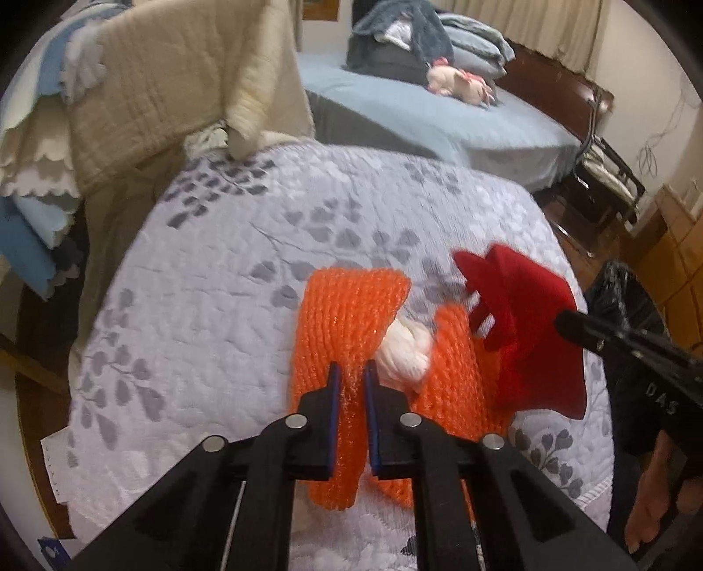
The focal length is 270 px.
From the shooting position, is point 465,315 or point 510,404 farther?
point 465,315

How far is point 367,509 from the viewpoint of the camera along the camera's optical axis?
0.141 metres

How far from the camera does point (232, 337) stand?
7.72 inches

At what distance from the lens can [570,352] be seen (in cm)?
12.8

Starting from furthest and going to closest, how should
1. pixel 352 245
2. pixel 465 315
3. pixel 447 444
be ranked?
1. pixel 352 245
2. pixel 465 315
3. pixel 447 444

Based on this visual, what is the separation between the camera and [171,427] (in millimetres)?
151

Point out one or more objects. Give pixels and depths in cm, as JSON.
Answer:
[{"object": "orange bubble-wrap sheet", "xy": [346, 316], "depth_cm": 13.5}, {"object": "floral grey quilt", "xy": [211, 272], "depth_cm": 22.5}, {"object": "crumpled white tissue", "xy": [404, 351], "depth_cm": 16.6}]

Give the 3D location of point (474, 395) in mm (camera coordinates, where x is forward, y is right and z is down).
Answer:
(164, 85, 67)

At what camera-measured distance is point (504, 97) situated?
1273mm

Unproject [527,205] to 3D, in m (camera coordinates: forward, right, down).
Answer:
(0.350, 0.285, -0.153)

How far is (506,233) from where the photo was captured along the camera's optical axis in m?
0.304

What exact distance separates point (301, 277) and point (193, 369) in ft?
0.396

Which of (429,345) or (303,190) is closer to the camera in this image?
(429,345)

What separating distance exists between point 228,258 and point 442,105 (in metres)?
0.929

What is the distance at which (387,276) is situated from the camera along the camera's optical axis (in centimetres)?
14.8

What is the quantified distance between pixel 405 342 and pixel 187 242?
0.234 m

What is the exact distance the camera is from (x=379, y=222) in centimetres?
28.3

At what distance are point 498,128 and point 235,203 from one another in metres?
0.932
